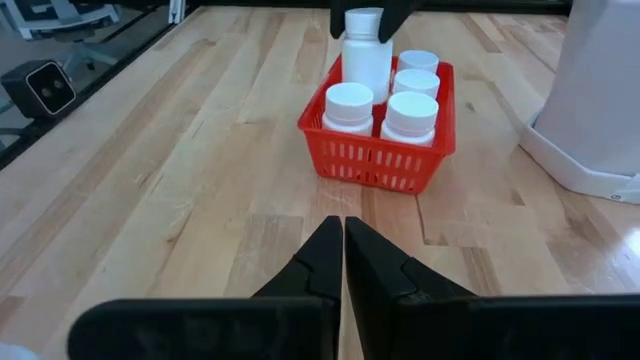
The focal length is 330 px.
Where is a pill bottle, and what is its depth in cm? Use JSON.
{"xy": [367, 54], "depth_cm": 25.0}
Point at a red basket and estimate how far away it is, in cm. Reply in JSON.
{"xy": [372, 161], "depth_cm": 24.2}
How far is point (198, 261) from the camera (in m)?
0.220
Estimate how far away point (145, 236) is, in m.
0.235
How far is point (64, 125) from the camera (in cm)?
34.0
